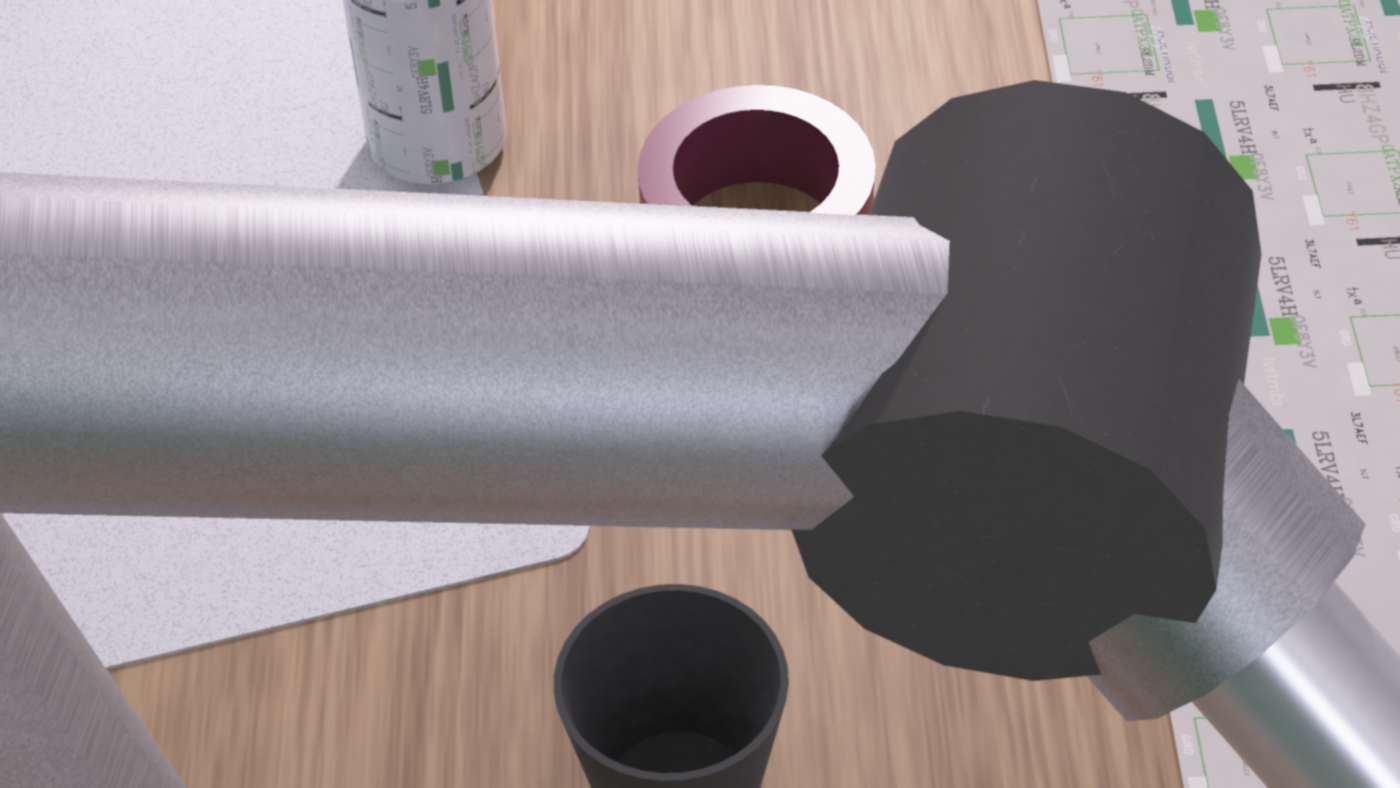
Query: Taking the spot at x=732, y=477 as the closer one, how much farther is the spot at x=1206, y=7, in cm? No need to be exact. Write numbers in words.
Result: One hundred eighty-nine centimetres.
Query: Taking the cup at x=672, y=690 as the closer one, how much farther is the spot at x=728, y=99, in cm? No need to be exact. Write numbers in words.
Result: Nineteen centimetres.
Query: Taking the spot at x=273, y=653 as the closer one, how much farther is the spot at x=712, y=200, in cm? No need to be exact. Write numbers in words.
Result: Sixteen centimetres.
Query: Give me the range from the camera to the spot at x=237, y=490. (in cm) No need to be exact. Write numbers in words.
Result: Fifty-one centimetres.
Query: Would the spot at x=1154, y=248 be more than 90 centimetres from the camera in this shot? True or false?
Result: False.
